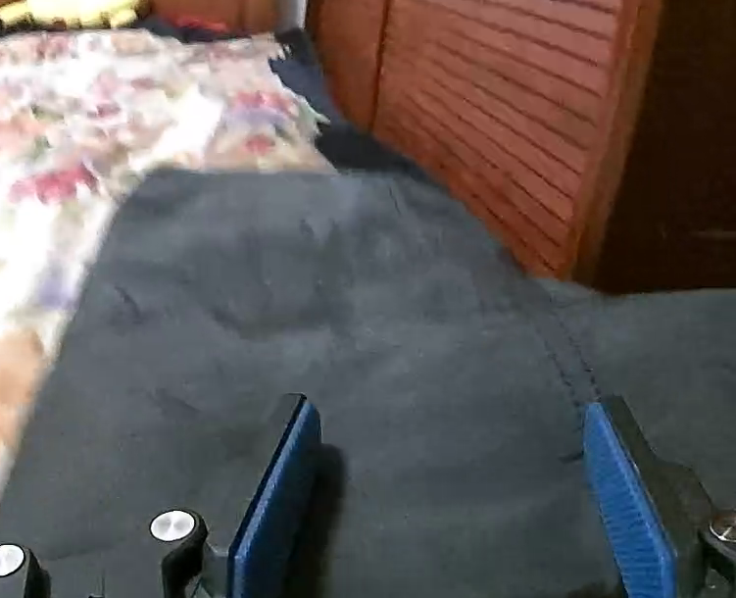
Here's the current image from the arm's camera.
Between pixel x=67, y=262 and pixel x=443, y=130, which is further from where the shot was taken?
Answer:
pixel x=443, y=130
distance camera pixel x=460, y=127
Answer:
around 30 in
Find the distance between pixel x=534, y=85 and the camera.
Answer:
around 23 in
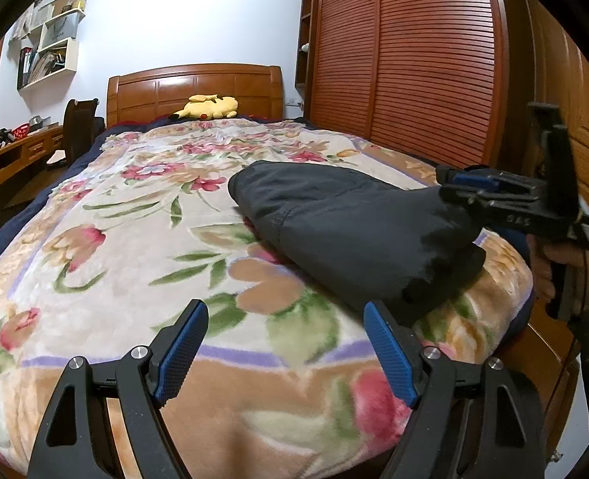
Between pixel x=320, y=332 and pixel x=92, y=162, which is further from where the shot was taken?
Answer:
pixel x=92, y=162
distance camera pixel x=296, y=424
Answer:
around 5 in
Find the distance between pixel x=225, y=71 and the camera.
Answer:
around 60 in
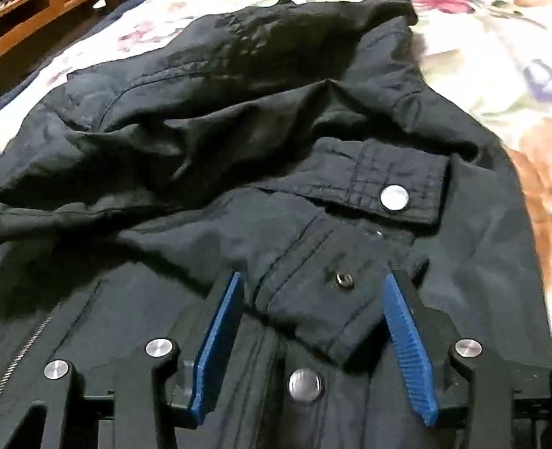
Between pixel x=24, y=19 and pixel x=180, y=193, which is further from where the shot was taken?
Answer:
pixel x=24, y=19
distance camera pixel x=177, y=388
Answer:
around 3 in
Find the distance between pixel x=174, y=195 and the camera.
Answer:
around 8 in
